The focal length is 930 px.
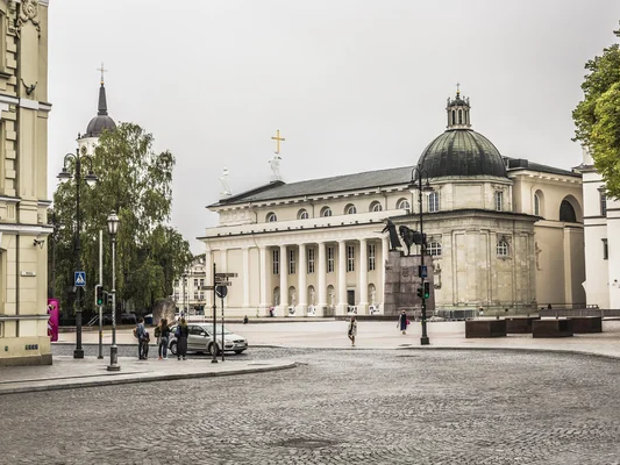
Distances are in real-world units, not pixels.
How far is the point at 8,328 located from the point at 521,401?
1654 centimetres

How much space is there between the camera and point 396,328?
6062 centimetres

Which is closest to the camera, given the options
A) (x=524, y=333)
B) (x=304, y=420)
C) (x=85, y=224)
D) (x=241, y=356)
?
(x=304, y=420)

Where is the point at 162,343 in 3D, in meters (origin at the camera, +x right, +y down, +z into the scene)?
(-5.38, 4.05, 33.98)

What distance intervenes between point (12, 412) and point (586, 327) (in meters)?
34.4

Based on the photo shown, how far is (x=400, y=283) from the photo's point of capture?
65484 millimetres

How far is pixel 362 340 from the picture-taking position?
46.4 meters

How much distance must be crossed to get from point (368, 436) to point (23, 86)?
19.8 m

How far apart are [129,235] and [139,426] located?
5386 cm

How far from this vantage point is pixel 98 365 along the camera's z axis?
96.4 ft

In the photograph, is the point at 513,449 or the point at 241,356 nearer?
the point at 513,449

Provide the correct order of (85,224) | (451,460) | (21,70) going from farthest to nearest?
(85,224), (21,70), (451,460)

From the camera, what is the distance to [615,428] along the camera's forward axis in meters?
13.6

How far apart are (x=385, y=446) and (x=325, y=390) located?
821 centimetres

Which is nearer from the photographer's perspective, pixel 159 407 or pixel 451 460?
pixel 451 460

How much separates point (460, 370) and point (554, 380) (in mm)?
4305

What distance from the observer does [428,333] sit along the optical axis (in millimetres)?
53041

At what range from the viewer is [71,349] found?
42741 millimetres

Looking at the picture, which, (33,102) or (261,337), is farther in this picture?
(261,337)

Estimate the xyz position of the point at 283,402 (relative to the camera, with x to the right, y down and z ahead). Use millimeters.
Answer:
(-516, 3286, 17946)

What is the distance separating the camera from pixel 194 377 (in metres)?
25.4

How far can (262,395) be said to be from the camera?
19.5 meters

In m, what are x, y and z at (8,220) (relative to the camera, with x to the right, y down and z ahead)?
(-9.01, -0.37, 27.93)
